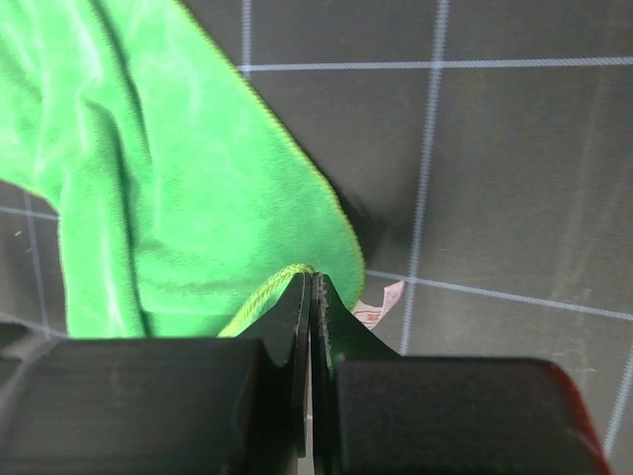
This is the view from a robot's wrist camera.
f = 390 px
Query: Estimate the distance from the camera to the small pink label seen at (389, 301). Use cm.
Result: 21.7 cm
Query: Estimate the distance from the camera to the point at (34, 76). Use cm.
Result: 26.6 cm
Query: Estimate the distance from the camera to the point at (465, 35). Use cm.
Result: 17.4 cm
